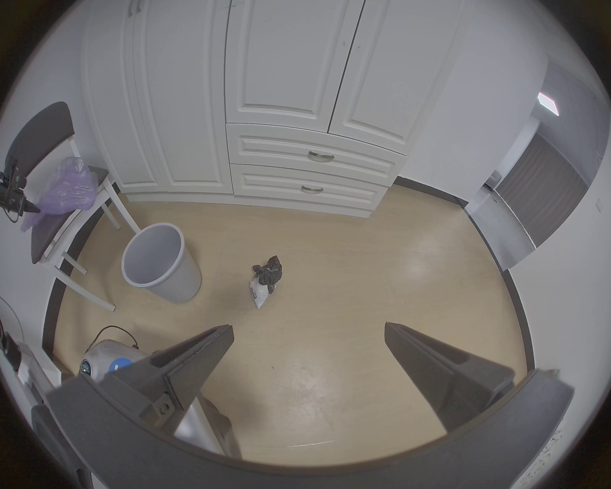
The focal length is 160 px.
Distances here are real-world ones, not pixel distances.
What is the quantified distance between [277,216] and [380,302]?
0.68m

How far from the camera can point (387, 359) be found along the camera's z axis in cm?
54.4

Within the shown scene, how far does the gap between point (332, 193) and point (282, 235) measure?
0.34 m

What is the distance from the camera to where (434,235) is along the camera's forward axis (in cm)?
108.8

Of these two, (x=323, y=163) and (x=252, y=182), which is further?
(x=252, y=182)

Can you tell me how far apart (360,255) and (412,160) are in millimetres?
1101

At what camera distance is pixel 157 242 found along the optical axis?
0.47m

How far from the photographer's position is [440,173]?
49.98 inches

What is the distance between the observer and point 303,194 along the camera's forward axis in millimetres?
831

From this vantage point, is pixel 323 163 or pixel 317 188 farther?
pixel 317 188

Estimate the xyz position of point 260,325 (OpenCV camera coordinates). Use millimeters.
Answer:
(-167, 294, 554)

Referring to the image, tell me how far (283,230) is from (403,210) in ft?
3.23

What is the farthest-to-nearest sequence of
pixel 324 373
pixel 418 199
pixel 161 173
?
1. pixel 418 199
2. pixel 161 173
3. pixel 324 373

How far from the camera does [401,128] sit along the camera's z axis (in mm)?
539

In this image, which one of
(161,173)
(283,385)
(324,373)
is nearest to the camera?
(283,385)

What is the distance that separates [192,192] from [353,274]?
942mm

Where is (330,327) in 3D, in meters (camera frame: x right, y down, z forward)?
(0.096, 0.319, 0.596)

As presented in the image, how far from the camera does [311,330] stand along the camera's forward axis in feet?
1.90

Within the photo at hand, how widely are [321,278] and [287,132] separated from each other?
0.62 m

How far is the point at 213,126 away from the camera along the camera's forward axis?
20.02 inches

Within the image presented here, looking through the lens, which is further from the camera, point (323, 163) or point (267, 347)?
point (323, 163)

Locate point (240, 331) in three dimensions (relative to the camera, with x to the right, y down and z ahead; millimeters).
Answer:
(-234, 309, 527)

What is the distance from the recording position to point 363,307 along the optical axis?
0.67 meters
